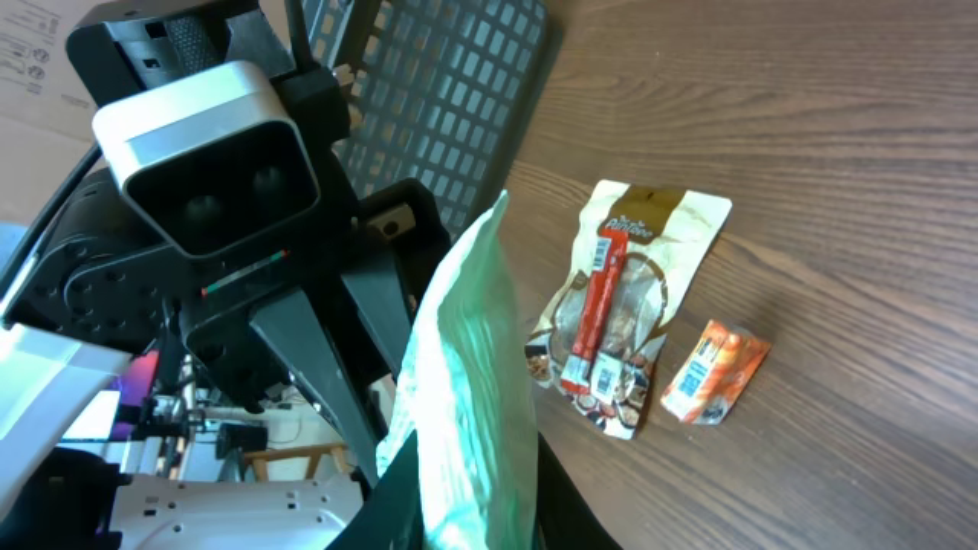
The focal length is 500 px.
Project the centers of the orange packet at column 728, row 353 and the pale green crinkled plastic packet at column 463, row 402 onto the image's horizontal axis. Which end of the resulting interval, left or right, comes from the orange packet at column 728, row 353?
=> right
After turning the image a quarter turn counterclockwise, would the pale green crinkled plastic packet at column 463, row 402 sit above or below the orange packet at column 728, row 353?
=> below
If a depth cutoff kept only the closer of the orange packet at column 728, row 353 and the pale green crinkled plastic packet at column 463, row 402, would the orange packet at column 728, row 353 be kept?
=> no
